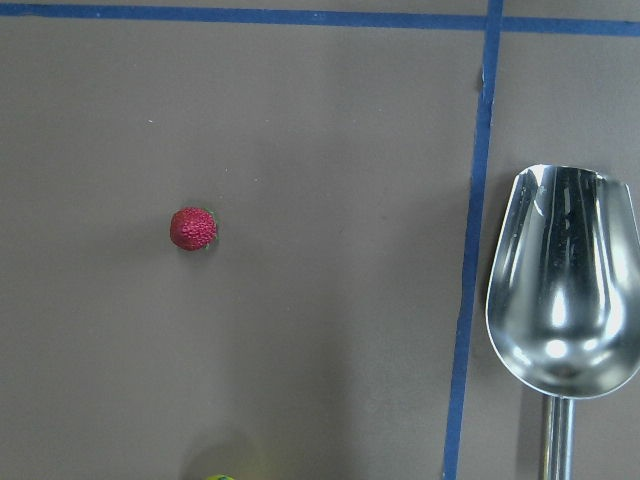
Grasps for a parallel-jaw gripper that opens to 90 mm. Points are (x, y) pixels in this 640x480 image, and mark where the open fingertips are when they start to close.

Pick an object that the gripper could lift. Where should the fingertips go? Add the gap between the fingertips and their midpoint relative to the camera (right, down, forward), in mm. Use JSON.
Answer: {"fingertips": [[192, 194], [200, 263]], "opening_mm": 51, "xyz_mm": [-91, -7, 338]}

